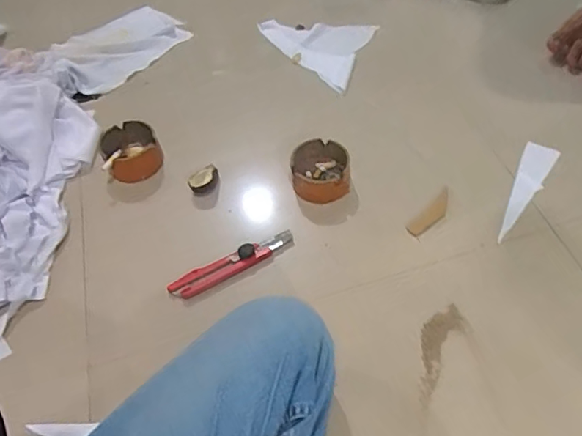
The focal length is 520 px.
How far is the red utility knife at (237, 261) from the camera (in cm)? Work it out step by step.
Edges: (171, 295), (292, 234)
Actual size across the view ≈ 17.2 cm
Size in pixels = √((292 − 171)² + (295 − 234)²) = 136 px
Depth = focal length × actual size / size in pixels = 520 × 17.2 / 136 = 65.8 cm
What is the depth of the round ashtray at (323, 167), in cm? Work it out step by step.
Edges: (320, 138), (320, 204)
Actual size across the view ≈ 9.3 cm
Size in pixels = 204 − 138 = 66 px
Depth = focal length × actual size / size in pixels = 520 × 9.3 / 66 = 73.3 cm
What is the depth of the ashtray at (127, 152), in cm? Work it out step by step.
Edges: (99, 152), (162, 152)
Actual size across the view ≈ 9.5 cm
Size in pixels = 162 − 99 = 63 px
Depth = focal length × actual size / size in pixels = 520 × 9.5 / 63 = 78.4 cm
